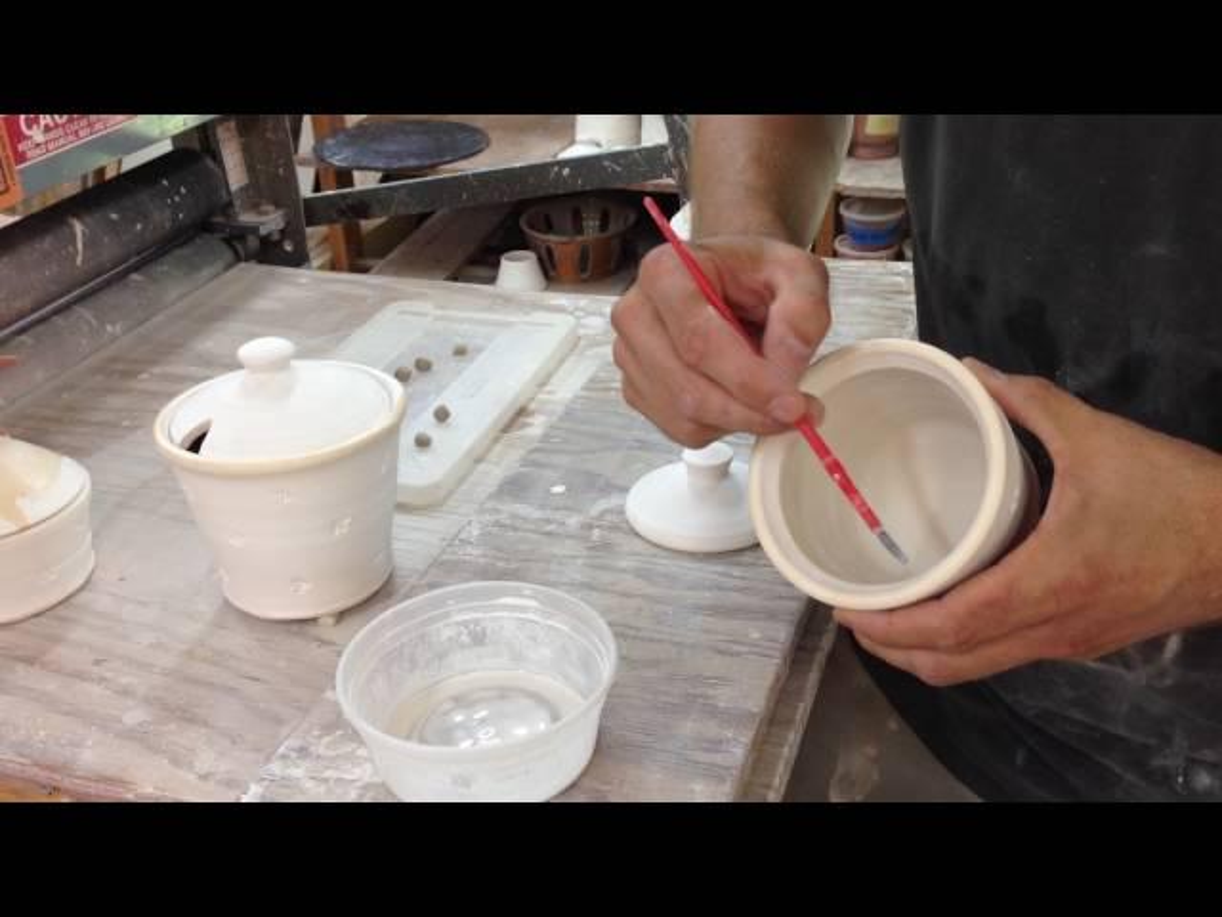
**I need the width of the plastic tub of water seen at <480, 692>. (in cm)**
roughly 11.7 cm

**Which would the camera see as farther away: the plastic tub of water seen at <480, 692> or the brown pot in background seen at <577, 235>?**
the brown pot in background

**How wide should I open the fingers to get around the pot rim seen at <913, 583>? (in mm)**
roughly 106 mm

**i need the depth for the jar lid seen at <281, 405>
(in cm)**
roughly 75.7 cm

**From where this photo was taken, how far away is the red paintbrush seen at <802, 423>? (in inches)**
roughly 27.1 in

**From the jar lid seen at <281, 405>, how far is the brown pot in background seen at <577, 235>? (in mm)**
roughly 1094 mm

